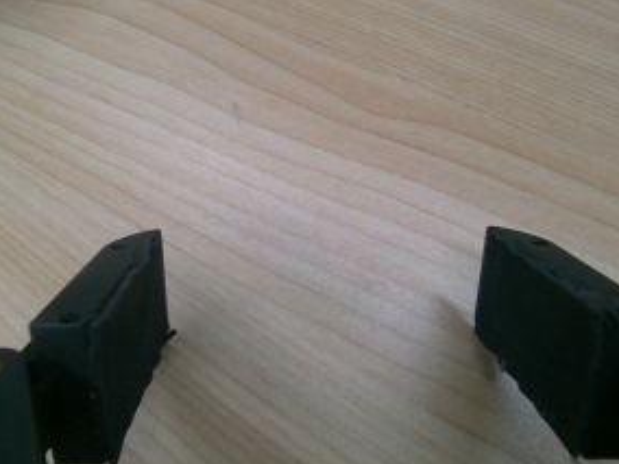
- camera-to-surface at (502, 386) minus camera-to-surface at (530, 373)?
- 2.6 centimeters
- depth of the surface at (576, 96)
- 15.1 centimeters
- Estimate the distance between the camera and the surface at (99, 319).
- 6.1 centimeters
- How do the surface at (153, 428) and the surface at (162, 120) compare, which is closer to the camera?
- The surface at (153, 428)
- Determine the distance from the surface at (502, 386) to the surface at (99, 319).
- 8.5 centimeters
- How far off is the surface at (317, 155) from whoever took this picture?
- 13.5 centimeters
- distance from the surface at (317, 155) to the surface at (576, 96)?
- 8.5 centimeters
